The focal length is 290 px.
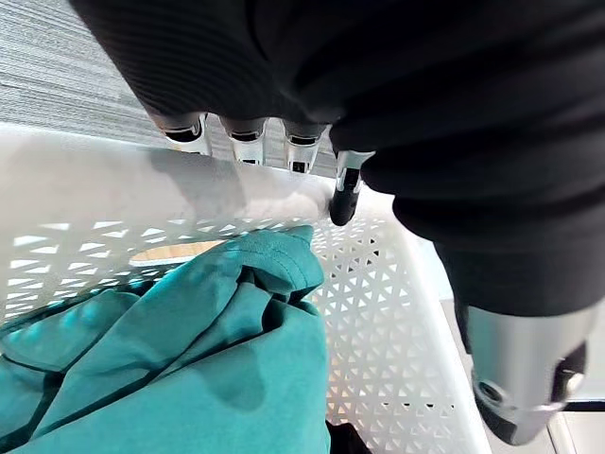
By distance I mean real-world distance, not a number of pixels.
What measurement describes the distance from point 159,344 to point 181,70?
0.266 feet

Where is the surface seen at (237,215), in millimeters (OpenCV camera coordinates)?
(-23, -7, 92)

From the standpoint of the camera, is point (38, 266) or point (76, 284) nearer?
point (38, 266)

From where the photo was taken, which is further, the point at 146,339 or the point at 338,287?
the point at 338,287

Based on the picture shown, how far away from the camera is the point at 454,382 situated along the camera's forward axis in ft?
0.604

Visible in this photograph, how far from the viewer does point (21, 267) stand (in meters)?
0.075

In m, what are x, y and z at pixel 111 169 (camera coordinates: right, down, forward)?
(-0.047, -0.016, 0.068)

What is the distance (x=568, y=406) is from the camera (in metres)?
0.216

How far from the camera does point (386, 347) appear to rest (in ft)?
0.684

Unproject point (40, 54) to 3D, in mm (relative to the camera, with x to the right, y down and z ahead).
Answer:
(-529, -355, 552)

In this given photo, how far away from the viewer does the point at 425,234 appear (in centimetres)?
6.3

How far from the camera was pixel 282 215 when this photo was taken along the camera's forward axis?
112 millimetres

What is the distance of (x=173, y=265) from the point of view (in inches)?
4.66

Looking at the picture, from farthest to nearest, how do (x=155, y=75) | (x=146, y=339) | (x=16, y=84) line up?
(x=16, y=84)
(x=146, y=339)
(x=155, y=75)

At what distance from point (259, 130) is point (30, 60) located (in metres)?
0.718

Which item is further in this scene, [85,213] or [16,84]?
[16,84]

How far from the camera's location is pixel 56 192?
0.061m

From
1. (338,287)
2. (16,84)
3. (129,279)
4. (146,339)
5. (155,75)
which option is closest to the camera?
(155,75)

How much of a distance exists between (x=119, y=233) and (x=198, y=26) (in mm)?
55

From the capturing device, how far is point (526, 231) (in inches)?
1.92

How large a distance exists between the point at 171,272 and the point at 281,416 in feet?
0.230

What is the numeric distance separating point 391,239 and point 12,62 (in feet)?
2.485

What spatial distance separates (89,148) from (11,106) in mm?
679
